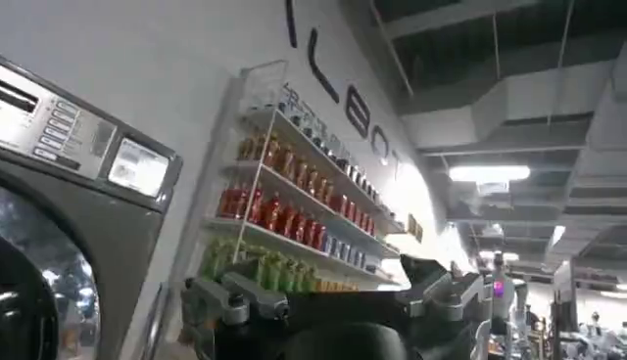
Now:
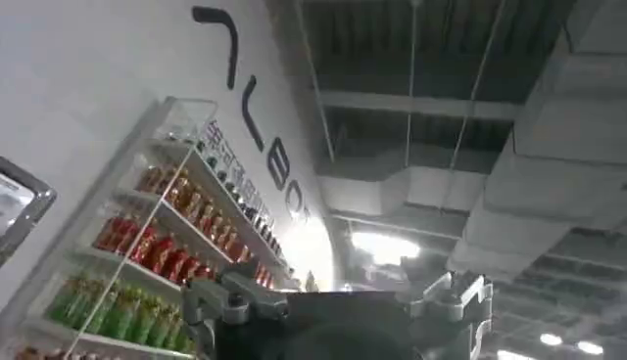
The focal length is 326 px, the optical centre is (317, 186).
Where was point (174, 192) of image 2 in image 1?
[270, 155]
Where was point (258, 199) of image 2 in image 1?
[345, 151]
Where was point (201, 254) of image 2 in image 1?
[305, 209]
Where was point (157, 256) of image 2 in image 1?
[269, 216]
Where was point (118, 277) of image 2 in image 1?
[242, 238]
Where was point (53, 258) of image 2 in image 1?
[190, 231]
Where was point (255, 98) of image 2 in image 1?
[320, 50]
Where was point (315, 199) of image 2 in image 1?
[402, 140]
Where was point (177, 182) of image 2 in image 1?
[270, 145]
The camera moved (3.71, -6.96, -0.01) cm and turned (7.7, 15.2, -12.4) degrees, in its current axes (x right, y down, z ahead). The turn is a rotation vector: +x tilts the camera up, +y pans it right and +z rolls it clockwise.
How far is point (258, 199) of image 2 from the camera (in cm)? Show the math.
In image 1: (345, 151)
Lens distortion: small
With the camera's turn undone = (345, 151) rotated by (-7.7, -15.2, 12.4) degrees = (261, 192)
Parallax in y = 192 - 199 = -7 px, too small to triangulate
Depth by eye ≈ 338.0 cm
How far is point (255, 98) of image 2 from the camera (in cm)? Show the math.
In image 1: (320, 50)
Lens distortion: small
With the camera's turn undone = (320, 50) rotated by (-7.7, -15.2, 12.4) degrees = (258, 91)
Parallax in y = 91 - 98 = -7 px, too small to triangulate
Depth by eye ≈ 298.3 cm
